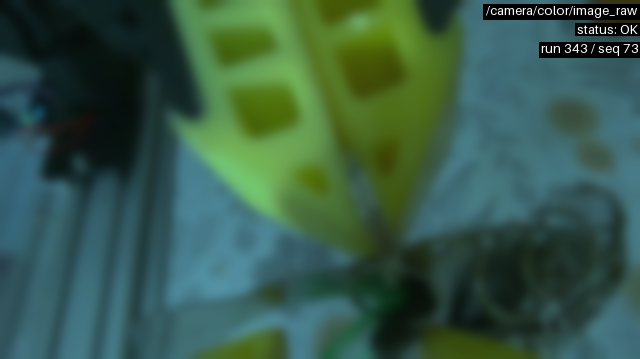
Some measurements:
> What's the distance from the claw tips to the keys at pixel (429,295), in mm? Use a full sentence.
The straight-line distance between the gripper tips and the keys at pixel (429,295) is 20 mm.
